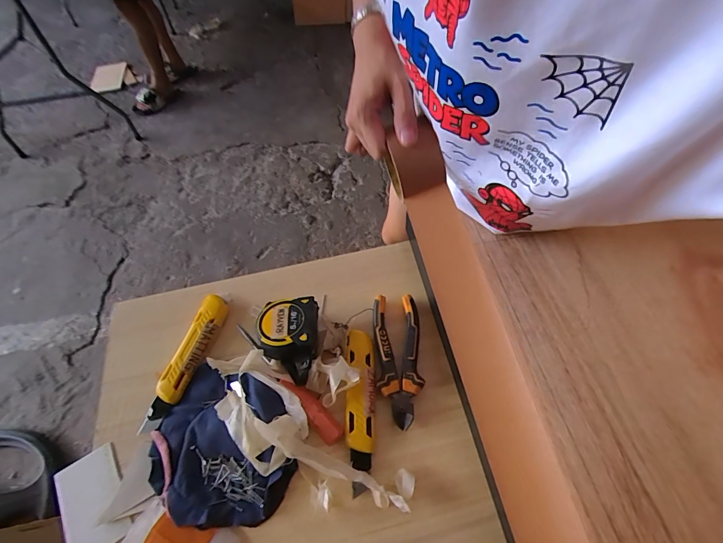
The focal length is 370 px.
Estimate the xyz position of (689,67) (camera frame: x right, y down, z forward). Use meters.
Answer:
(0.157, -0.098, 0.176)

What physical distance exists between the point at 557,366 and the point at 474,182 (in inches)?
7.95

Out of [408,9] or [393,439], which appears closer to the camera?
[408,9]

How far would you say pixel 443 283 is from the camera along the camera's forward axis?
1.143 feet

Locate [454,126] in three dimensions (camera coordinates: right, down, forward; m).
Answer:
(0.079, -0.122, 0.309)

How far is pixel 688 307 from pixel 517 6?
38.1 centimetres

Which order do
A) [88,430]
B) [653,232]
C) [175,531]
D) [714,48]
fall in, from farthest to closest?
1. [88,430]
2. [653,232]
3. [175,531]
4. [714,48]

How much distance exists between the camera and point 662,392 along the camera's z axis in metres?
0.351

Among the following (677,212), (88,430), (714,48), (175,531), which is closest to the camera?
(714,48)

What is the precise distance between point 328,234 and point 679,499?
52.24 inches

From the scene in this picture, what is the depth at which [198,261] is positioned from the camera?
1.436 m

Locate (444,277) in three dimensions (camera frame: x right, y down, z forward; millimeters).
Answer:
(80, 5, 351)

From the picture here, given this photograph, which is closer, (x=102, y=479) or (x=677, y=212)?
(x=677, y=212)

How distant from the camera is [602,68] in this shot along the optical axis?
205mm

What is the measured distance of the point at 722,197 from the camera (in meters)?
0.221

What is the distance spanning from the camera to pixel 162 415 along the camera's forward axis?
1.295 feet

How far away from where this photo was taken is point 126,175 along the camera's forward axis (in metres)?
1.794

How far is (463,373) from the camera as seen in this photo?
0.309m

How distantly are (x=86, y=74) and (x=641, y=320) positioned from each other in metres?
2.935

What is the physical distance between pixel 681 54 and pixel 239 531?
45.9 centimetres

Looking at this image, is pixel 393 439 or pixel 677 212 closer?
pixel 677 212

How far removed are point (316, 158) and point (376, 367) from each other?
1.546 metres

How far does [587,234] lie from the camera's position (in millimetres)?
452
